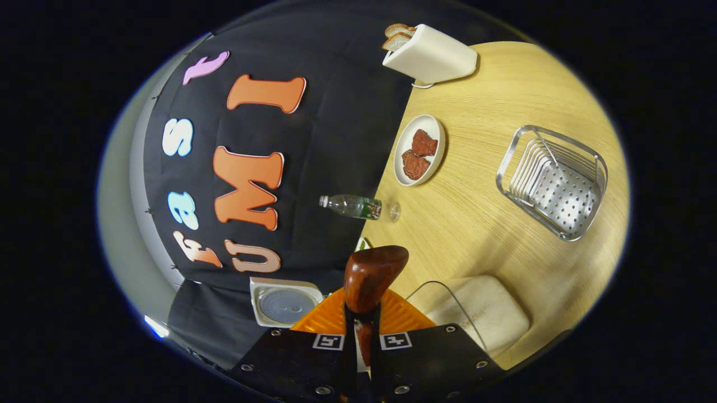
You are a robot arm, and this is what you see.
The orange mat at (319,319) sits 3 inches from the camera.
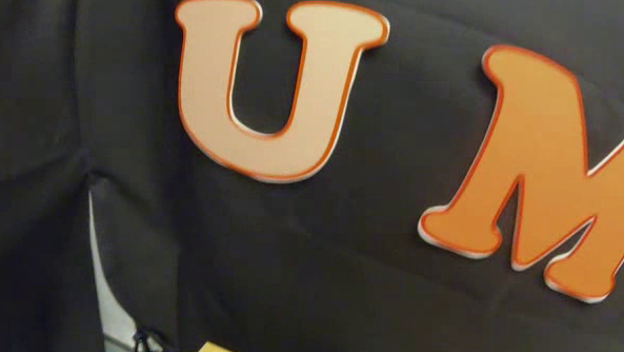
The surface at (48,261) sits 22 inches from the camera.
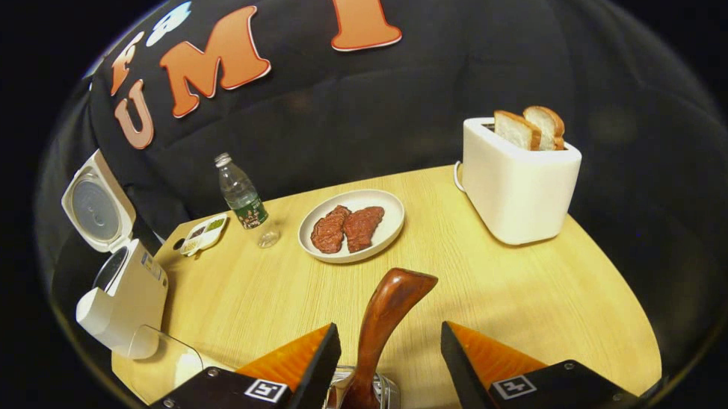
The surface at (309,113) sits 20 inches from the camera.
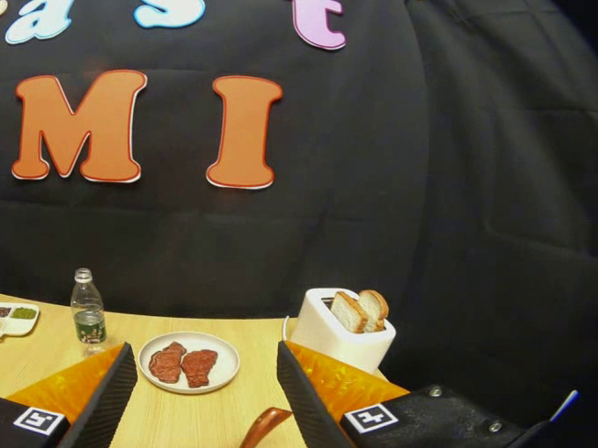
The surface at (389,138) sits 29 inches from the camera.
